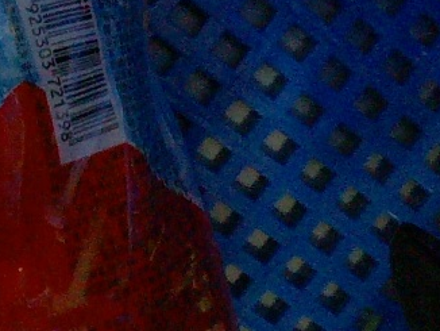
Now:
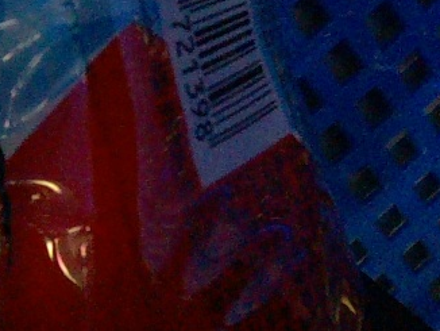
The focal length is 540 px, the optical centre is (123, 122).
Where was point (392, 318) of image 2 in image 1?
on the gripper
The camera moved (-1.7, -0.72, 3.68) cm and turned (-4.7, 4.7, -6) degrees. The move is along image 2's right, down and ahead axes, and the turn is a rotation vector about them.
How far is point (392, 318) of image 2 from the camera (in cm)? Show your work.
In image 1: it moves with the camera, so can't triangulate
Depth by eye ≈ 7.6 cm
